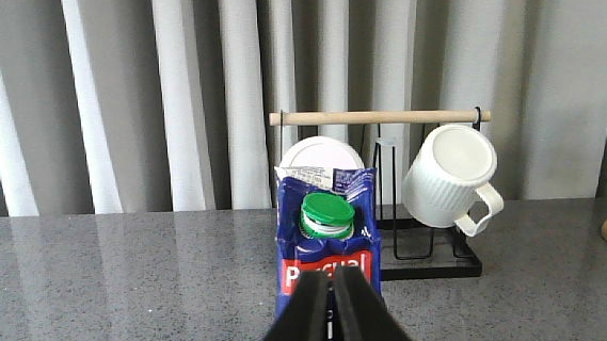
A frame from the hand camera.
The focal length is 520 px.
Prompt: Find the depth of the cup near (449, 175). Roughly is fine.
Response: 52 centimetres

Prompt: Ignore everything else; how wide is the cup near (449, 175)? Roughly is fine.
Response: 10 centimetres

